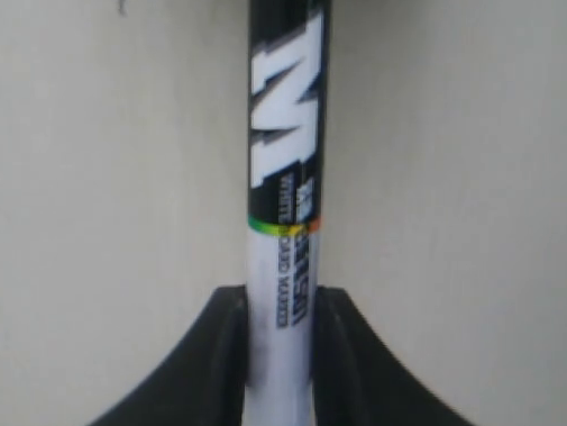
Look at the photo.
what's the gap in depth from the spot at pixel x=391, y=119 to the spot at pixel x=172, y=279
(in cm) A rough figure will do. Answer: About 2 centimetres.
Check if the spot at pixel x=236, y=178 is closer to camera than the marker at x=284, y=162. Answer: No.
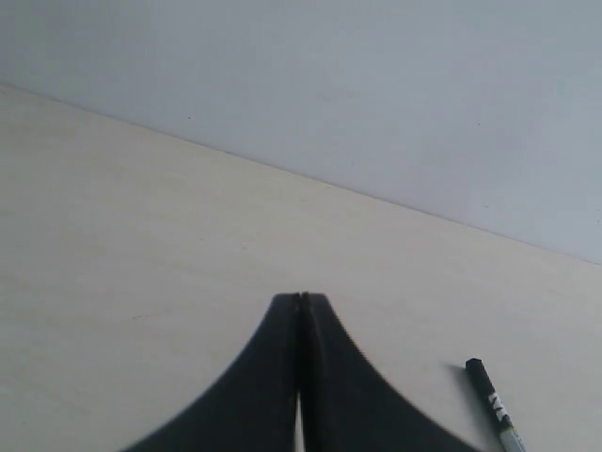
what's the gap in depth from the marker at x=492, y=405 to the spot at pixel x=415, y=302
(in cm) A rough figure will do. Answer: About 11 centimetres.
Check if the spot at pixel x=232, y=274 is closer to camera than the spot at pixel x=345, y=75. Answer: Yes.
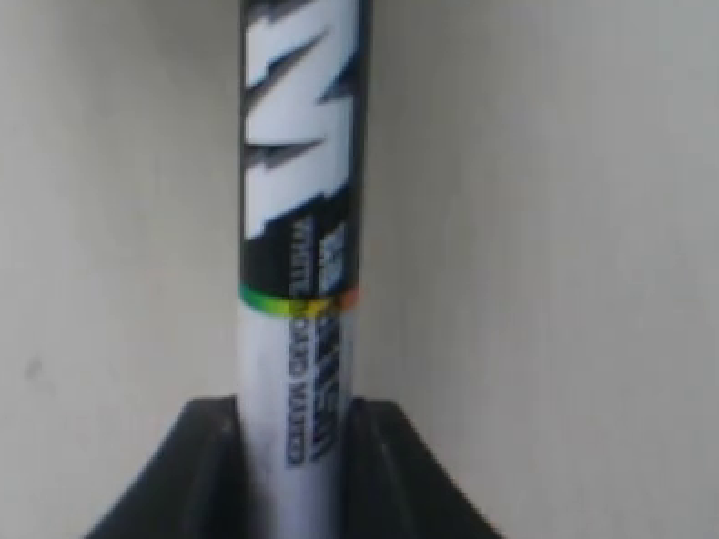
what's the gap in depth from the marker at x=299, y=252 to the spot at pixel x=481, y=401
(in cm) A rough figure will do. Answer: About 5 centimetres.
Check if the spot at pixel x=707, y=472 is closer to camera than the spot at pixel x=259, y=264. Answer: No.
